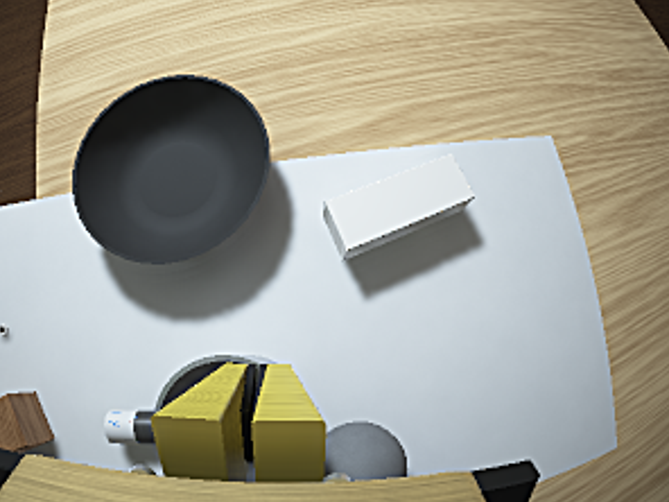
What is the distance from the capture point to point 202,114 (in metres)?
0.338

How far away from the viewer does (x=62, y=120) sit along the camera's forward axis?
343 millimetres

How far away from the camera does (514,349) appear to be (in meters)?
0.325

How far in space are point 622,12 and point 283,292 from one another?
604 mm

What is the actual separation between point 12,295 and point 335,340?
28.6 centimetres

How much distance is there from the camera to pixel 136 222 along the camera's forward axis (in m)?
0.317

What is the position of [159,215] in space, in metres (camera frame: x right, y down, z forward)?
(-0.142, -0.028, 0.324)

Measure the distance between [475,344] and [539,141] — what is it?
0.206 metres

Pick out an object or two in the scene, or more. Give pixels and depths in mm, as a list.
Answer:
- bowl [170, 168]: 335 mm
- battery [129, 428]: 263 mm
- ball [365, 453]: 241 mm
- block [396, 206]: 310 mm

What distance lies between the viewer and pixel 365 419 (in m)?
0.304

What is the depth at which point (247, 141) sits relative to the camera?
1.076ft

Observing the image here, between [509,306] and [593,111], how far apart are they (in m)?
0.247

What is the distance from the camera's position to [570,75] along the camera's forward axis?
40.3 cm

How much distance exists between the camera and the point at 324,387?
30.8cm

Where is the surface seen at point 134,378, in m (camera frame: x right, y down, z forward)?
(-0.153, 0.102, 0.296)
